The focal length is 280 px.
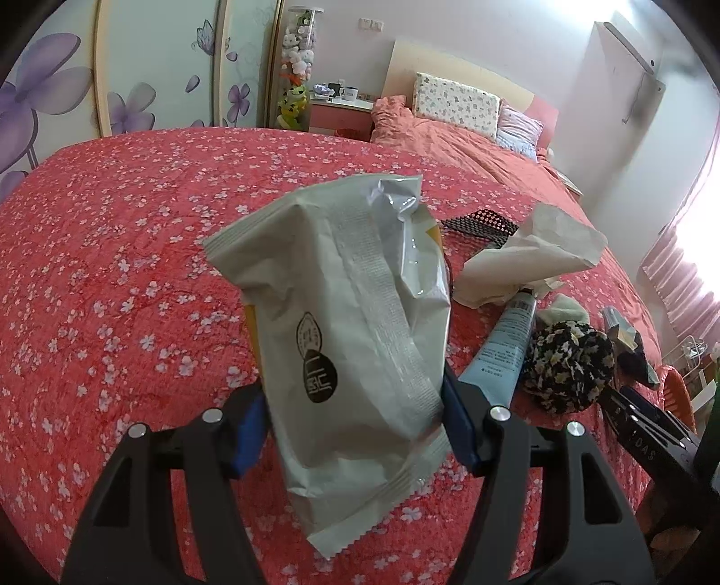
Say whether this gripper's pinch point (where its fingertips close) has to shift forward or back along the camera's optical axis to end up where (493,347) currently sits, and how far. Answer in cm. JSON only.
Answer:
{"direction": "forward", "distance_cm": 3.0}

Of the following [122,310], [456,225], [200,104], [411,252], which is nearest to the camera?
[411,252]

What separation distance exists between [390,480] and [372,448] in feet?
0.06

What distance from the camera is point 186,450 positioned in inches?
2.12

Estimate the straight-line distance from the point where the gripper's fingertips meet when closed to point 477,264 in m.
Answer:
0.11

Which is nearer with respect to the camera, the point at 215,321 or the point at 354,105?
the point at 215,321

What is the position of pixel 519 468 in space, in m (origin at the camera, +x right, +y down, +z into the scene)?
(0.040, 0.043, 0.050)

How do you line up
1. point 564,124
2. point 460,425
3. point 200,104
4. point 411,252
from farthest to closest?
1. point 564,124
2. point 200,104
3. point 411,252
4. point 460,425

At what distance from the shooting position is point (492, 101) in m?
1.48

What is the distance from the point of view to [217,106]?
106.5cm

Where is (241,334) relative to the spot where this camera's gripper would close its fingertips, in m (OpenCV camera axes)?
(-0.066, -0.012, 0.015)

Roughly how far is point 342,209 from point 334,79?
2.18 metres

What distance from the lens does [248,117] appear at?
1.50 m

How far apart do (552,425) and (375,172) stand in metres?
0.31

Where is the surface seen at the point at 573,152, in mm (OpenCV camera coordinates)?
(2077, -1369, 1802)

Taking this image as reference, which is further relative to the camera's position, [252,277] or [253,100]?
[253,100]

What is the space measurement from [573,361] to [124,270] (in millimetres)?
304

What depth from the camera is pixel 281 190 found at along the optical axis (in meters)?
0.24

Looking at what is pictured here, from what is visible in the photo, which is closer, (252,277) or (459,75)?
(252,277)

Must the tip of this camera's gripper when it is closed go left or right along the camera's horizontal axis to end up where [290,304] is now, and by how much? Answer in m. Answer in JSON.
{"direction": "left", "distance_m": 0.023}

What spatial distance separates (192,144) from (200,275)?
10.23 inches

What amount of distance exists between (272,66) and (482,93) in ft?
5.05

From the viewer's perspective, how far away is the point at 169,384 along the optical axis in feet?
0.38

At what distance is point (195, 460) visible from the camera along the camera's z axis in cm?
5.2

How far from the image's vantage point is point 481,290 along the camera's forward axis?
0.18m

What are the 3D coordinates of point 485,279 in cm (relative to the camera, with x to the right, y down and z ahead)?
(8.8, -1.0, 17.7)

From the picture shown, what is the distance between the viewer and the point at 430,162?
36.5 centimetres
